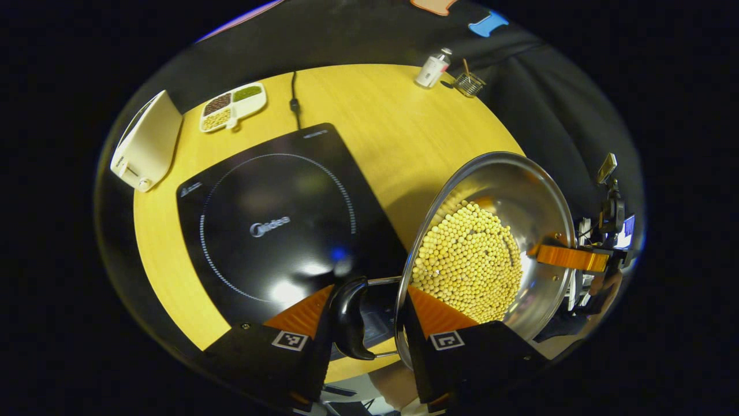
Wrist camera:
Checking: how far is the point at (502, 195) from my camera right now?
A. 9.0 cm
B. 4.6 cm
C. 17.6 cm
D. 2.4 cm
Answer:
C
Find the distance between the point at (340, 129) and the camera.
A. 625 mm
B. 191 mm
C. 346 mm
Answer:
B
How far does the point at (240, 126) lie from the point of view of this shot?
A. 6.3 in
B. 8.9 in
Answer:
A
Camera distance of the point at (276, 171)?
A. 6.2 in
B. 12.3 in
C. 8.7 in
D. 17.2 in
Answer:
A
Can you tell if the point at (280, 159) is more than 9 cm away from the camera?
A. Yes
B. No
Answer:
A
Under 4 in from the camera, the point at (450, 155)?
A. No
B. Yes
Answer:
A
